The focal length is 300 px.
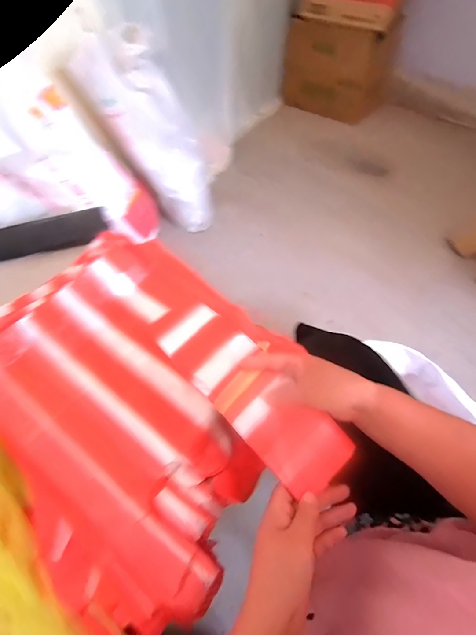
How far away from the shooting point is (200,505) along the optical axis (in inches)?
16.01

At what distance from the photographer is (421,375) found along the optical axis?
74.4 cm

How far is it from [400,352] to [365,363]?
24.8 cm

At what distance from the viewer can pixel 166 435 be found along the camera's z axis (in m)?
0.429

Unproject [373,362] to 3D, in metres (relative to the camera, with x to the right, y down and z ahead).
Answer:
(0.258, 0.086, 0.579)

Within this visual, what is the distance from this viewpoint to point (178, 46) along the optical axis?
50.24 inches

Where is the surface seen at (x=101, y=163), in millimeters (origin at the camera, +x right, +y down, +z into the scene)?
(-438, -495, 981)

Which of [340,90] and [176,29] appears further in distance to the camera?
[340,90]

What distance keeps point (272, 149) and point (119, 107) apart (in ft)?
2.709

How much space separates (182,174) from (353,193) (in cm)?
98.8

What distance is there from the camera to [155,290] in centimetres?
54.6

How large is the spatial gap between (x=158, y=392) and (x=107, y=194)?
0.836 m

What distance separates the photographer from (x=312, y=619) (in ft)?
1.189

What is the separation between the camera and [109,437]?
16.81 inches

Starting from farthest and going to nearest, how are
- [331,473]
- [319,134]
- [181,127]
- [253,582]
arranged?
1. [319,134]
2. [181,127]
3. [331,473]
4. [253,582]

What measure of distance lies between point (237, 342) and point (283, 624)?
0.285m

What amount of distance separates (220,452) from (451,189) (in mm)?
2066

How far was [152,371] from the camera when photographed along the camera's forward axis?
1.572 ft

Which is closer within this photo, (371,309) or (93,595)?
(93,595)

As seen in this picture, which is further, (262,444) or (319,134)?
(319,134)

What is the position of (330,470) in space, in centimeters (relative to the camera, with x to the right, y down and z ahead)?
(11.0, 18.1, 36.1)

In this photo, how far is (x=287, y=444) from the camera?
374 millimetres

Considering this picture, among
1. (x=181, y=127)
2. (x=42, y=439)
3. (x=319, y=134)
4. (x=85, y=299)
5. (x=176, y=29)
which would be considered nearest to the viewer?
(x=42, y=439)
